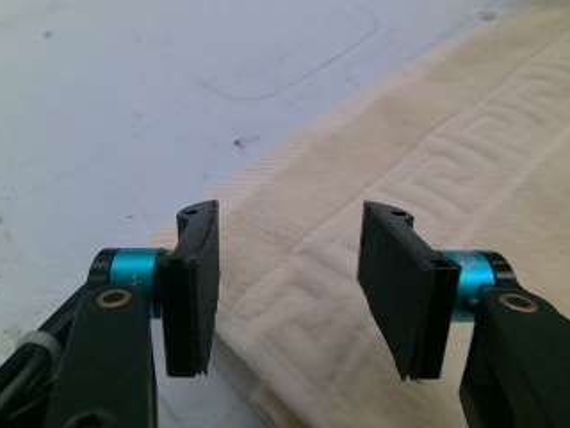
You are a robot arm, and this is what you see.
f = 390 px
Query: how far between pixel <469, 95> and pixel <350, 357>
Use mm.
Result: approx 176 millimeters
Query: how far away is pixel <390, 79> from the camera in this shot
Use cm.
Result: Around 23.8 centimeters.
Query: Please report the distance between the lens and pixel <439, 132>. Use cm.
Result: Its depth is about 21.4 centimeters.
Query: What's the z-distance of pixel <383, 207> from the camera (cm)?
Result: Pixel <383, 207> sits about 10.5 centimeters away.
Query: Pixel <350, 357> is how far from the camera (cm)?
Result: 14.0 centimeters or so.
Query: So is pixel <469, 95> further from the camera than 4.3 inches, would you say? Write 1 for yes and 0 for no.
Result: 1
